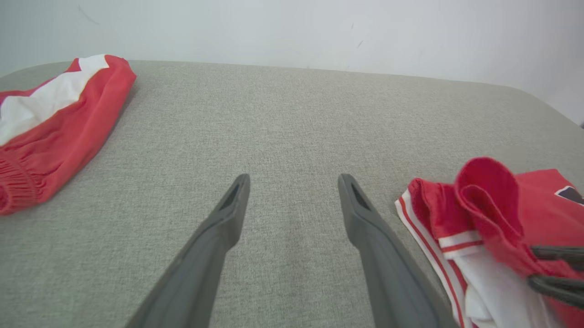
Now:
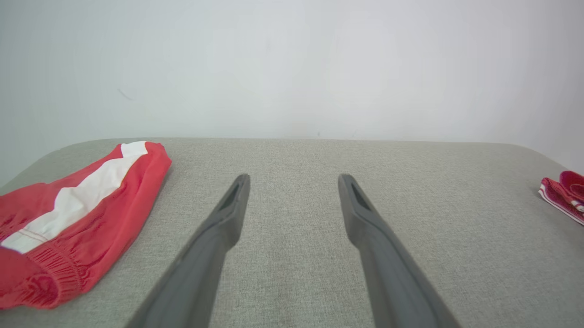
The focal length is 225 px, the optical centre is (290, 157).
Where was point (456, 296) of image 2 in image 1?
hidden
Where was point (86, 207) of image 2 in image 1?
[38, 117]
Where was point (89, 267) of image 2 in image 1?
[45, 177]
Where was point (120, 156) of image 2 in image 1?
[78, 69]
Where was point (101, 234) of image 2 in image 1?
[59, 147]
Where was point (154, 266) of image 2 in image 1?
[119, 177]
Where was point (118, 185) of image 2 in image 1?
[76, 98]
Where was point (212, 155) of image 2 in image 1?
[185, 75]
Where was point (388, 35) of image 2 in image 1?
out of view
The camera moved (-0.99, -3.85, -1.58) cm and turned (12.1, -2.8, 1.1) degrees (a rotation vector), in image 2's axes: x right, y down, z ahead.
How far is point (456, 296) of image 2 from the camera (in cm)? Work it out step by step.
Same point in image 1: hidden, so can't triangulate
Estimated depth ≈ 19.1 cm
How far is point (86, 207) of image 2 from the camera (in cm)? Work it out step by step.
Same point in image 1: (38, 117)
Lens distortion: too large to triangulate
Estimated depth ≈ 20.5 cm
